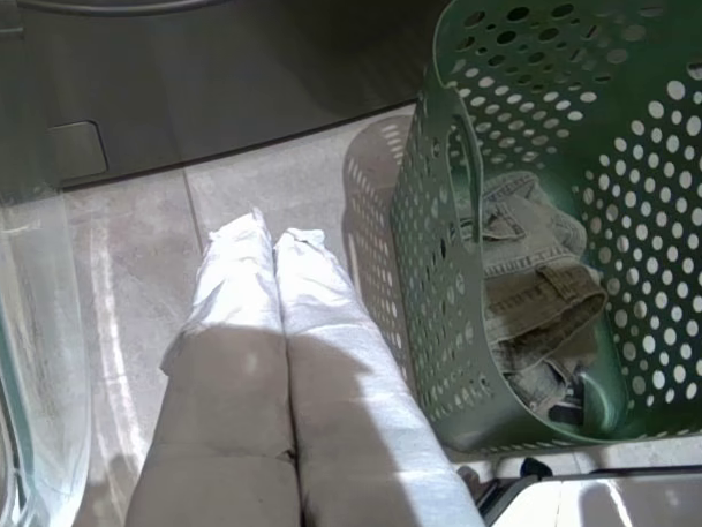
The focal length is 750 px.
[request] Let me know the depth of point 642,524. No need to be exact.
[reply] Approximately 559 millimeters
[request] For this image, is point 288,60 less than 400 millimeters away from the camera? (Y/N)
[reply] N
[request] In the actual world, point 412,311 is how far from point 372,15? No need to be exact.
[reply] Approximately 291 millimeters
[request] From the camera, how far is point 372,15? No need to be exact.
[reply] Approximately 750 millimeters
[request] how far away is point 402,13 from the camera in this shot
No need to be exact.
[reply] Approximately 769 millimeters
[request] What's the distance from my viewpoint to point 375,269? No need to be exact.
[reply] Approximately 864 millimeters
